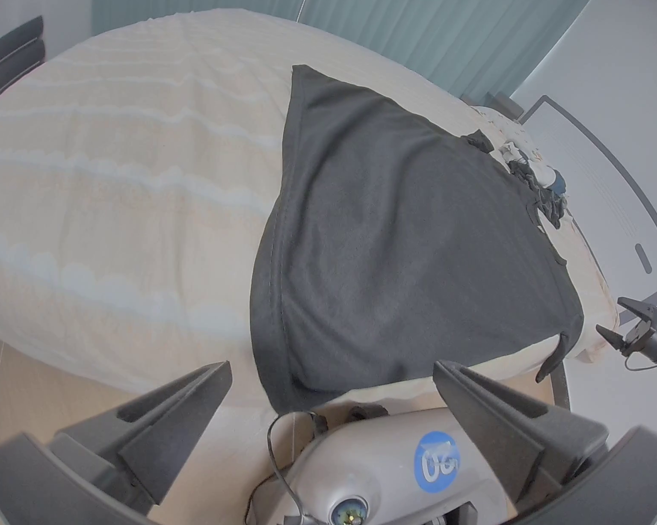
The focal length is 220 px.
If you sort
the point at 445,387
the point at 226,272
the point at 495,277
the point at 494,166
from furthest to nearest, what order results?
1. the point at 494,166
2. the point at 495,277
3. the point at 226,272
4. the point at 445,387

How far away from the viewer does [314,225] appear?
5.59 inches

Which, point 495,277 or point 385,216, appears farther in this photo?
point 495,277

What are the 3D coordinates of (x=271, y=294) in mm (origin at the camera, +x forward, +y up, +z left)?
(114, -17, 30)

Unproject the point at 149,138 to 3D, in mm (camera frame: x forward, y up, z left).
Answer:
(129, 96, 140)

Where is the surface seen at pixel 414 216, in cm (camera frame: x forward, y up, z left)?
(18.6, 4.0, -7.6)

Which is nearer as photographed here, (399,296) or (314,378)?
(314,378)

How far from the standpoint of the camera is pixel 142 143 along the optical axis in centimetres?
12.4

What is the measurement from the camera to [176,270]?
0.333ft

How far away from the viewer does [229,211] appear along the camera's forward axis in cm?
12.8

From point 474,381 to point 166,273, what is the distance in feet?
0.47

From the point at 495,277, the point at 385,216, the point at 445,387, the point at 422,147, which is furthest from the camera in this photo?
the point at 422,147

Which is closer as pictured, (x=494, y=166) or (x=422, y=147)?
(x=422, y=147)

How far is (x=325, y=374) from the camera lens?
121mm

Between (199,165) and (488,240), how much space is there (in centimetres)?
30.4

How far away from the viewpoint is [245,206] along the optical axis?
0.443ft

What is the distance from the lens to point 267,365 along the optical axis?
4.41 inches

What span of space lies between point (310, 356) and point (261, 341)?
2.8cm

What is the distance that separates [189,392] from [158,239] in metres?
0.08

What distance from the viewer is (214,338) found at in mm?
101

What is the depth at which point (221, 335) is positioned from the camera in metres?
0.10

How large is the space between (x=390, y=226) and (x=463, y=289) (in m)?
0.09

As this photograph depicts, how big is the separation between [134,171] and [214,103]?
0.11 m
